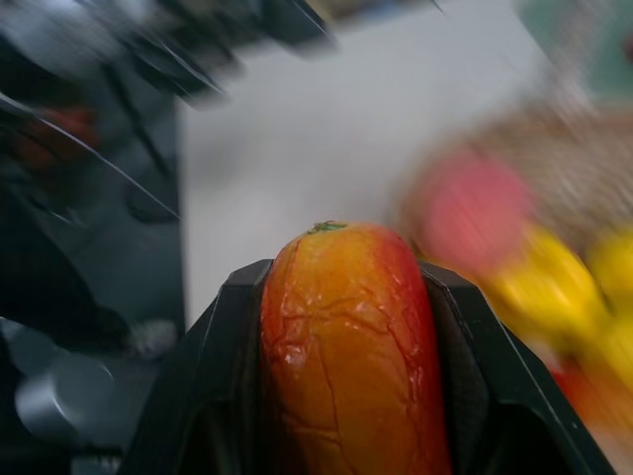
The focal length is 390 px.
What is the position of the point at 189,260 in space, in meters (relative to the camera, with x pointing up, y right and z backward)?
(-0.021, -0.110, -0.351)

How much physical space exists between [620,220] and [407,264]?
0.822 feet

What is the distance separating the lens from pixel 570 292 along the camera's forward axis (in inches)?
7.92

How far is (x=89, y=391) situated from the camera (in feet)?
1.249

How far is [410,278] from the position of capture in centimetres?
7.5

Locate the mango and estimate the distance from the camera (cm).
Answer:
(346,346), 6.2 cm

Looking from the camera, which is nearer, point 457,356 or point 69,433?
point 457,356

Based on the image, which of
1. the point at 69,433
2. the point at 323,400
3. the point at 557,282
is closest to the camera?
the point at 323,400

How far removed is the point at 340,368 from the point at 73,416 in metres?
0.401

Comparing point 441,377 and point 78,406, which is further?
point 78,406

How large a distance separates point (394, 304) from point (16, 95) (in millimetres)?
329

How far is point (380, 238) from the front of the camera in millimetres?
79

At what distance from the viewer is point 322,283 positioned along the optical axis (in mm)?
68

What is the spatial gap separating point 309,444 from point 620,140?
262mm

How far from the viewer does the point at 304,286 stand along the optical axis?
6.9 centimetres

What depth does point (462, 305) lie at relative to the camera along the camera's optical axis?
7.0cm

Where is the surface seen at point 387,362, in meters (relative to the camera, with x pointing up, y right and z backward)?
(-0.020, 0.012, -0.062)

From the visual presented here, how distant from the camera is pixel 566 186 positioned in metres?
0.253
